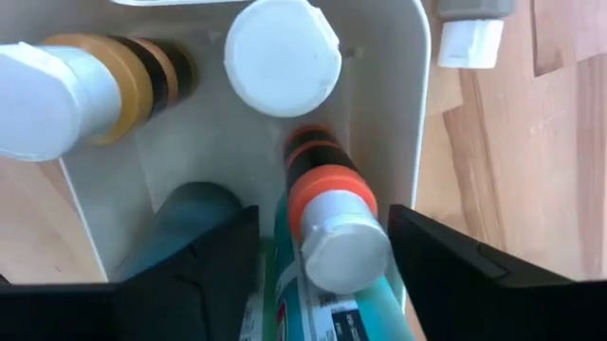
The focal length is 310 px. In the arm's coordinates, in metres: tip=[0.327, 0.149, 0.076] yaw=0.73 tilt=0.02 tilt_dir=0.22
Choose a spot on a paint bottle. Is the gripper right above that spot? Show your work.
Paint bottle: pixel (340, 236)
Going straight down, the gripper lands at: (331, 220)
Offset right in the image ~ 0.000 m
Offset up in the image ~ 0.005 m (as if seen from straight overhead; perspective puts the point's pixel below the landing spot)
Image right, in the arm's axes = (cos(yaw), sin(yaw)) = (cos(0.73), sin(0.73)) = (0.745, 0.667)
Image up, in the arm's axes = (-sin(yaw), cos(yaw)) = (-0.667, 0.745)
Move = offset right * image right + offset up * image up = 0.000 * (0.745, 0.667) + 0.005 * (-0.667, 0.745) = (-0.003, 0.004) m
Target = tip + move = (0.327, 0.149) + (-0.003, 0.004) = (0.324, 0.153) m
Length of the move = sqrt((-0.003)**2 + 0.004**2) = 0.005 m
Lined up (within 0.02 m)? 0.005 < 0.02, so yes
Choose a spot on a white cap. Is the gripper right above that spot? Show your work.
White cap: pixel (283, 57)
Going straight down, the gripper lands at: (331, 220)
Offset right in the image ~ -0.015 m
Offset up in the image ~ 0.055 m
Image right, in the arm's axes = (cos(yaw), sin(yaw)) = (cos(0.73), sin(0.73)) = (0.745, 0.667)
Image up, in the arm's axes = (-sin(yaw), cos(yaw)) = (-0.667, 0.745)
Move = offset right * image right + offset up * image up = -0.015 * (0.745, 0.667) + 0.055 * (-0.667, 0.745) = (-0.048, 0.031) m
Target = tip + move = (0.327, 0.149) + (-0.048, 0.031) = (0.279, 0.180) m
Length of the move = sqrt((-0.048)**2 + 0.031**2) = 0.057 m
Lined up (within 0.02 m)? 0.057 >= 0.02, so no
